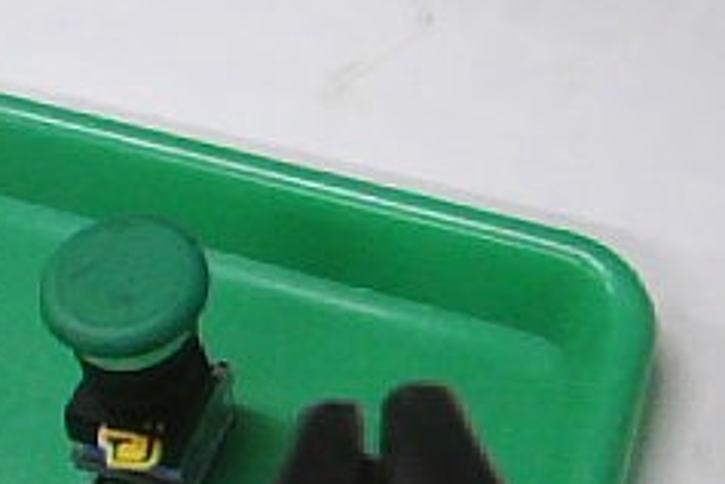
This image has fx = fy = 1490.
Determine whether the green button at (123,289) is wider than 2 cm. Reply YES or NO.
YES
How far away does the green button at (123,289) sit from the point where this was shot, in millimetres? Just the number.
334
